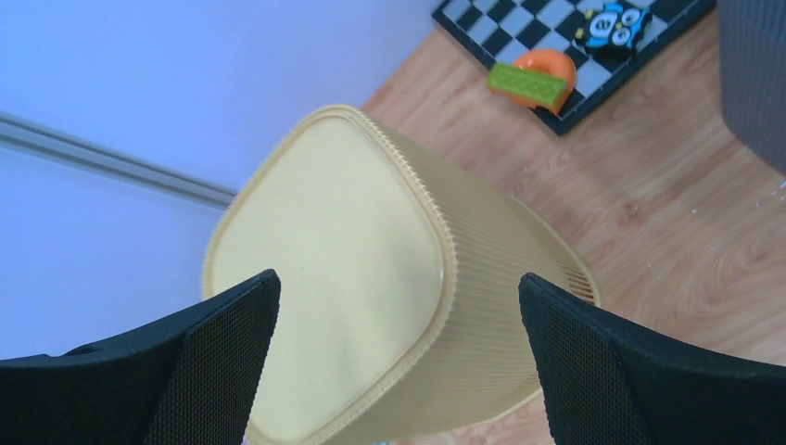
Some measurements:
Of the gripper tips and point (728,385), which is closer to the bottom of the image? Point (728,385) is nearer the bottom of the image than the gripper tips.
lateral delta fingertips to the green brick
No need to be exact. Roughly 15 centimeters right.
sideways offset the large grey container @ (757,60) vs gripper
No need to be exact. 23 centimeters right, roughly.
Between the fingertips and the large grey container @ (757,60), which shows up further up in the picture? The large grey container @ (757,60) is further up in the picture.
